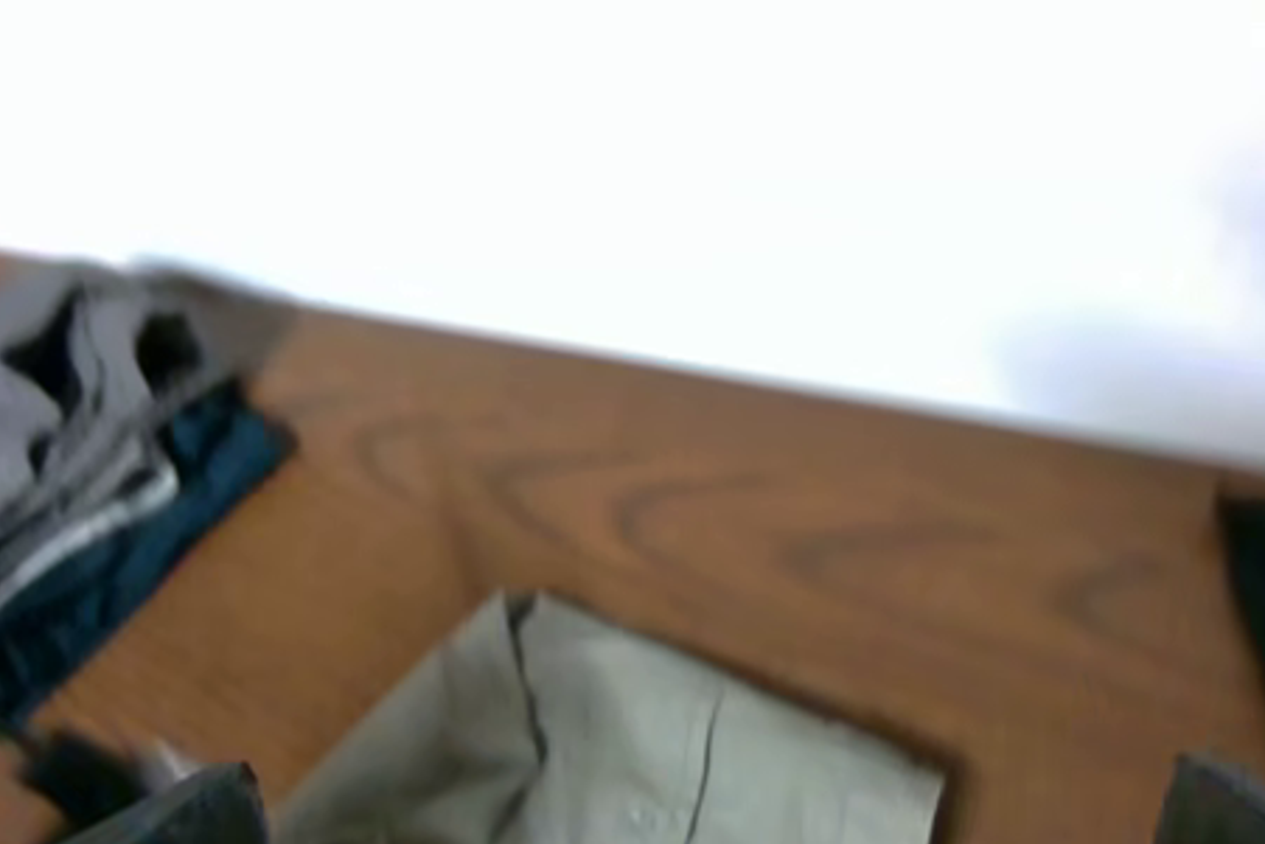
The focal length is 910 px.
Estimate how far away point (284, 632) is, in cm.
54.1
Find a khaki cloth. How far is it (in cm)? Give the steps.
Location: (584, 831)
Opposite edges: (287, 803), (935, 803)
Span in pixels = 935 - 287 = 648 px
Actual span ≈ 32.1 cm
Depth = focal length · actual span / span in pixels = 910 · 32.1 / 648 = 45.1 cm
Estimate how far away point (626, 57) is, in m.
0.39
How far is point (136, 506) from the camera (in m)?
0.58
